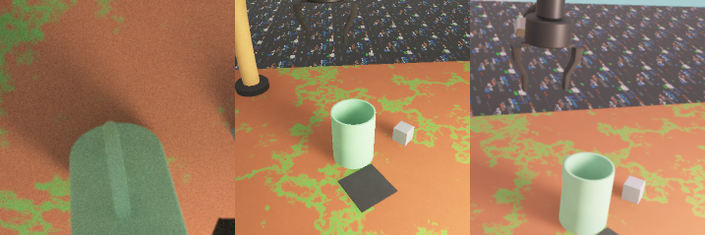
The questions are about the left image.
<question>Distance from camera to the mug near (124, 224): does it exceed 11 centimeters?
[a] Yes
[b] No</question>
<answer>a</answer>
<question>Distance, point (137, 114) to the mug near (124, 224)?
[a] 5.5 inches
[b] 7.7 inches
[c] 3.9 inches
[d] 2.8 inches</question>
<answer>c</answer>
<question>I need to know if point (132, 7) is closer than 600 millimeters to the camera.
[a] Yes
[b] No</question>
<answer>a</answer>
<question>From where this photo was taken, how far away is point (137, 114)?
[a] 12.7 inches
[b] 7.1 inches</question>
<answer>a</answer>
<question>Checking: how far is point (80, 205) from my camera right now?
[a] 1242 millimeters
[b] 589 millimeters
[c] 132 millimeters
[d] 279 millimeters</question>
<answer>d</answer>
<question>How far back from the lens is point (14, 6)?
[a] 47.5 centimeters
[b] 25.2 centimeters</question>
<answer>b</answer>
